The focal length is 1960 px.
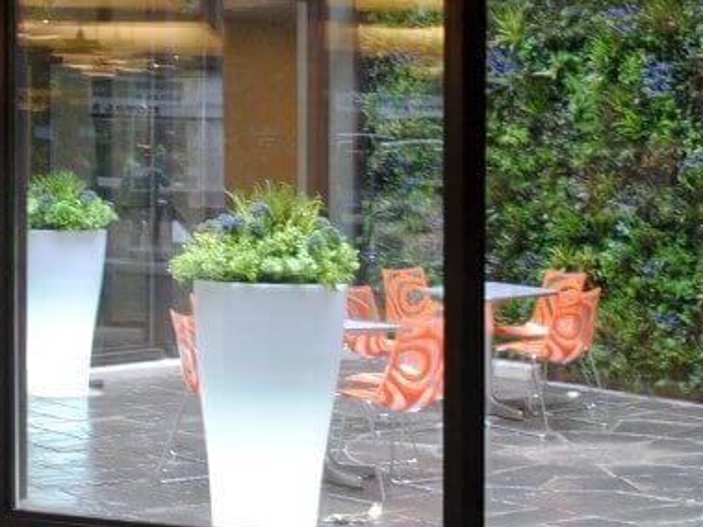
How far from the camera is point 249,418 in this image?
6.12 m

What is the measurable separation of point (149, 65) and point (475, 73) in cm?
115

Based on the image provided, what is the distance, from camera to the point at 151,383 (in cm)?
635

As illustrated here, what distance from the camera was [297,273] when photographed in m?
6.00

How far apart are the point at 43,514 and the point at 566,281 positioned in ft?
6.25

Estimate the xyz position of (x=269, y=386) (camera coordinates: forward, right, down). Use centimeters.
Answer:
(609, -25, 38)

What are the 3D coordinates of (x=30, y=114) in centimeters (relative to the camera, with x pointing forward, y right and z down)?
(648, -106, -49)

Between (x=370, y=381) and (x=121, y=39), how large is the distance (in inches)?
54.6

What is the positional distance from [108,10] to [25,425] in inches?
55.4

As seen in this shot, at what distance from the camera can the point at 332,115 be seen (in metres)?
5.83

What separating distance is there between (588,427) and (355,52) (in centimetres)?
131

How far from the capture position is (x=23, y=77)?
647cm

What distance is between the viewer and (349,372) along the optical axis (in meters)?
5.98

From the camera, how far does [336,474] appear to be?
599cm

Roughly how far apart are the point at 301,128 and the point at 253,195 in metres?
0.28

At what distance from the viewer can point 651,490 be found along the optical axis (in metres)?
5.87

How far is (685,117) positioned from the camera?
5.75 metres

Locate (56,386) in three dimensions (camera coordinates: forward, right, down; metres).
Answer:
(6.49, -0.98, 0.41)
